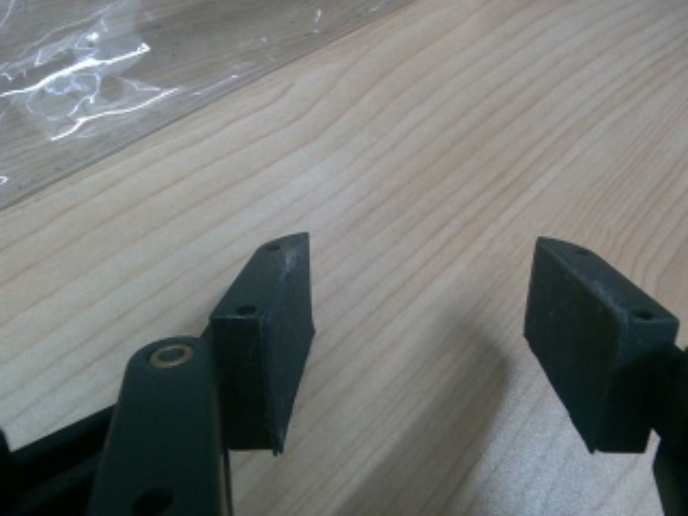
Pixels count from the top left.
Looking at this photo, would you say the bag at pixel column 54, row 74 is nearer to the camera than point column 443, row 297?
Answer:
No.
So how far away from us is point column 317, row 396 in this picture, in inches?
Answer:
4.0 in.
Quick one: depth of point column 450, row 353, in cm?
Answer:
10.9 cm.
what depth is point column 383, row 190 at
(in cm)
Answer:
13.2 cm.
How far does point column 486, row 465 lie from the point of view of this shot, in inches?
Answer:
3.8 in.
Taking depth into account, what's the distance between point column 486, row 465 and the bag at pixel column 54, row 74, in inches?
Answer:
6.2 in.
